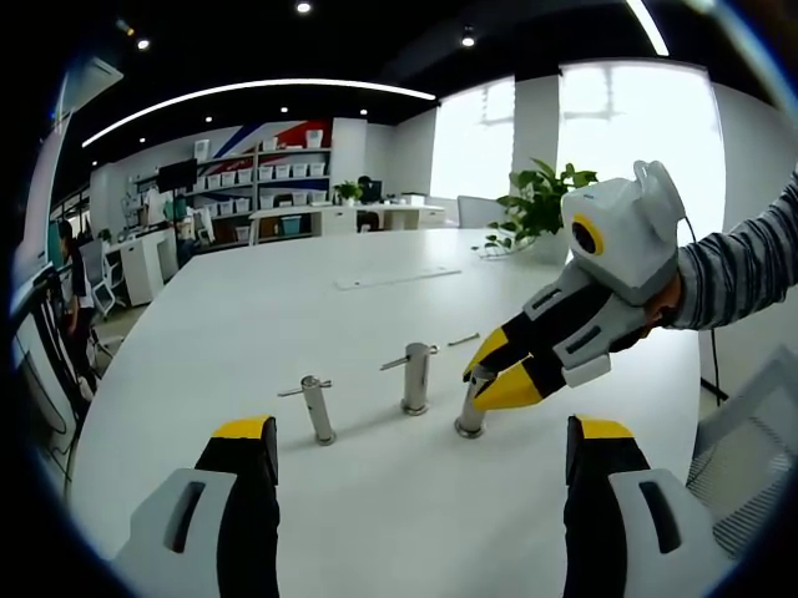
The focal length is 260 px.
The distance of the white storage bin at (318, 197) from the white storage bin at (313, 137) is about 126 centimetres.
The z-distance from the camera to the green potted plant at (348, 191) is 303 centimetres.
